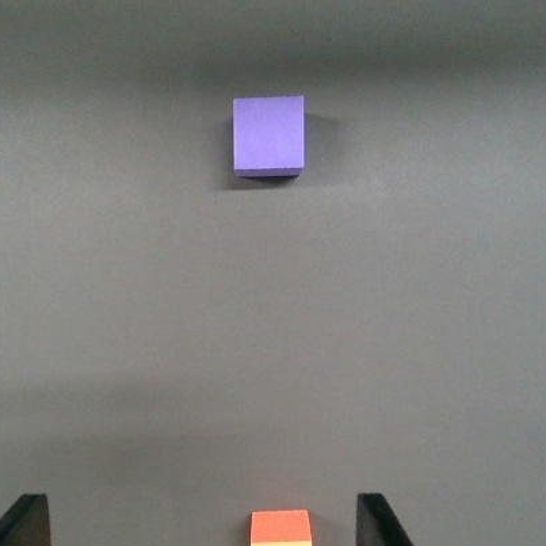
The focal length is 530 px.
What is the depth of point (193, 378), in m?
0.55
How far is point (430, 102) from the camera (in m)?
0.49
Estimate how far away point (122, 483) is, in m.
0.57
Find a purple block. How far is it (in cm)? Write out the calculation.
Location: (267, 122)
Endpoints: (268, 98), (268, 175)
Size in the image = 175 − 98 = 77 px
Physical size ≈ 6.4 cm
Distance from the camera = focal length × physical size / size in the image = 530 × 6.4 / 77 = 44.1 cm
